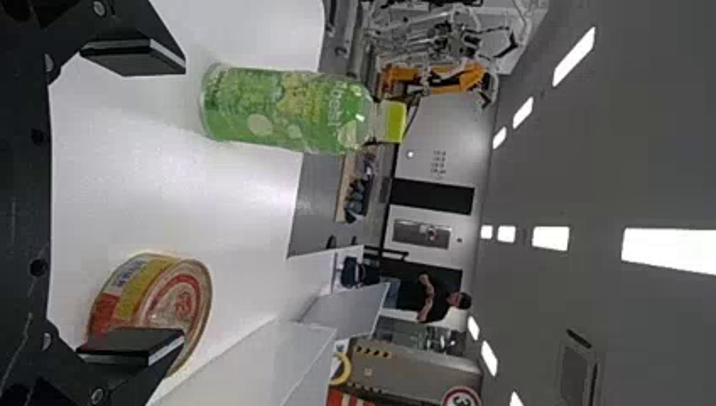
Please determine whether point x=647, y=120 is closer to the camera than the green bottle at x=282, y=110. no
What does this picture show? It shows a sideways view from a gripper of a drink bottle and a tin can on a white table, with a person and equipment in the room beyond.
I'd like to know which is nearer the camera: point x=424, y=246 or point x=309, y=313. point x=309, y=313
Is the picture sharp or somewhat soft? It is somewhat soft and grainy, especially in the background.
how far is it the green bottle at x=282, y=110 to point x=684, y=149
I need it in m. approx. 3.29 meters
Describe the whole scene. The view is turned on its side, with a green drink bottle and a round tin can on a white table near black gripper fingers. Behind the table is a large indoor room with bright rectangular ceiling lights, a person in dark clothing, and various pieces of equipment.
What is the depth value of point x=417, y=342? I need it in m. approx. 10.14 meters
